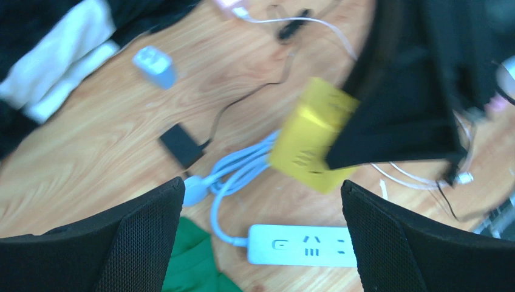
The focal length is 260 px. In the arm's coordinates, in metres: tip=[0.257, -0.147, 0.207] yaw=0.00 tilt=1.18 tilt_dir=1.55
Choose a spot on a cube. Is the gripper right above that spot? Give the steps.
Cube: pixel (312, 143)
Going straight down, the gripper lands at: (252, 209)
Gap right in the image ~ 0.035 m
Gap up in the image ~ 0.031 m
Image right, in the arm's axes = (cos(yaw), sin(yaw)) = (cos(0.00), sin(0.00)) = (1.000, 0.000)
Image up, in the arm's axes = (-sin(yaw), cos(yaw)) = (0.000, 1.000)
Move = gap right * image right + gap up * image up = 0.035 * (1.000, 0.000) + 0.031 * (0.000, 1.000) = (0.035, 0.031) m
Target = tip + move = (0.257, -0.147) + (0.035, 0.031) = (0.292, -0.116) m
Distance to move = sqrt(0.035**2 + 0.031**2) = 0.047 m
Lined up (within 0.02 m)? 0.047 >= 0.02, so no
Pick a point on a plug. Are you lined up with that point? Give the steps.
Plug: pixel (193, 190)
Going straight down, the gripper lands at: (252, 209)
Gap right in the image ~ -0.070 m
Gap up in the image ~ 0.017 m
Image right, in the arm's axes = (cos(yaw), sin(yaw)) = (cos(0.00), sin(0.00)) = (1.000, 0.000)
Image up, in the arm's axes = (-sin(yaw), cos(yaw)) = (0.000, 1.000)
Move = gap right * image right + gap up * image up = -0.070 * (1.000, 0.000) + 0.017 * (0.000, 1.000) = (-0.070, 0.017) m
Target = tip + move = (0.257, -0.147) + (-0.070, 0.017) = (0.187, -0.130) m
Distance to move = sqrt((-0.070)**2 + 0.017**2) = 0.072 m
Lined up (within 0.02 m)? 0.072 >= 0.02, so no
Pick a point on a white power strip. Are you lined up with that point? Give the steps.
White power strip: pixel (304, 247)
Going straight down, the gripper lands at: (252, 209)
Gap right in the image ~ 0.061 m
Gap up in the image ~ -0.043 m
Image right, in the arm's axes = (cos(yaw), sin(yaw)) = (cos(0.00), sin(0.00)) = (1.000, 0.000)
Image up, in the arm's axes = (-sin(yaw), cos(yaw)) = (0.000, 1.000)
Move = gap right * image right + gap up * image up = 0.061 * (1.000, 0.000) + (-0.043) * (0.000, 1.000) = (0.061, -0.043) m
Target = tip + move = (0.257, -0.147) + (0.061, -0.043) = (0.318, -0.190) m
Distance to move = sqrt(0.061**2 + (-0.043)**2) = 0.075 m
Lined up (within 0.02 m)? 0.075 >= 0.02, so no
